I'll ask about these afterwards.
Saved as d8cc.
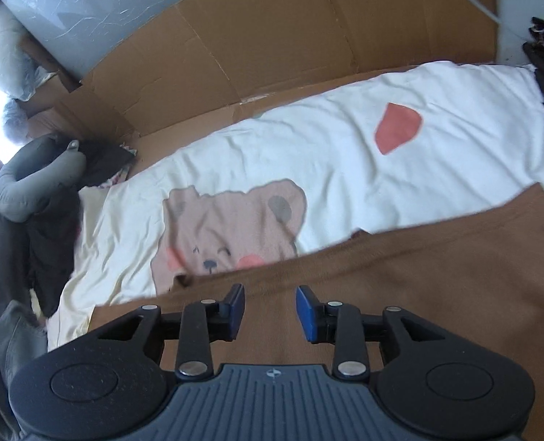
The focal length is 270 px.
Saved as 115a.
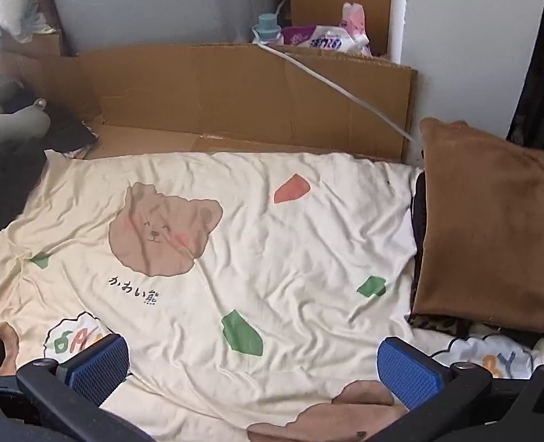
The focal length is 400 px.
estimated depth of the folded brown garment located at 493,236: 49.6 cm
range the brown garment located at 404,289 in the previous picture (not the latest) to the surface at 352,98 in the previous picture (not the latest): 24.4 cm
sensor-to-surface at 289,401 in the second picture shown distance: 46.9 cm
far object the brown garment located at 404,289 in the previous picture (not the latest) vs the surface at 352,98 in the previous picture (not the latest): the surface at 352,98 in the previous picture (not the latest)
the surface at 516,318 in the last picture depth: 47.5 cm
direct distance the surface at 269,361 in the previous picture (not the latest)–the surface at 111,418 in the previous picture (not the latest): 19.2 cm
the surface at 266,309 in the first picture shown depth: 23.1 cm
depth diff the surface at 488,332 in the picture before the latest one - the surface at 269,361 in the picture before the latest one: -6.6 cm
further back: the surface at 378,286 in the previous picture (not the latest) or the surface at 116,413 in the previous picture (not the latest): the surface at 378,286 in the previous picture (not the latest)
